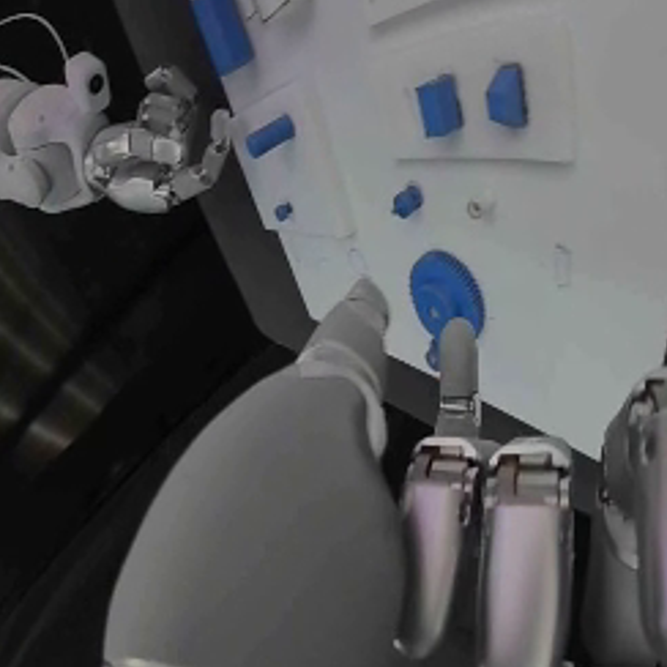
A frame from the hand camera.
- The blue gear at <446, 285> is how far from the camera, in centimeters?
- Approximately 23.3 cm
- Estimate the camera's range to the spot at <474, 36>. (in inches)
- Approximately 5.8 in
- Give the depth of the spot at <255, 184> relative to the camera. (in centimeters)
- Approximately 37.1 cm
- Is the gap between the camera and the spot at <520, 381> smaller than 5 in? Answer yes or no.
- No
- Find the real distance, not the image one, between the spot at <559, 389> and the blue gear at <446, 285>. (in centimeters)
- Approximately 9.1 cm
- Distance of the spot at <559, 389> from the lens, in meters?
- Approximately 0.208 m
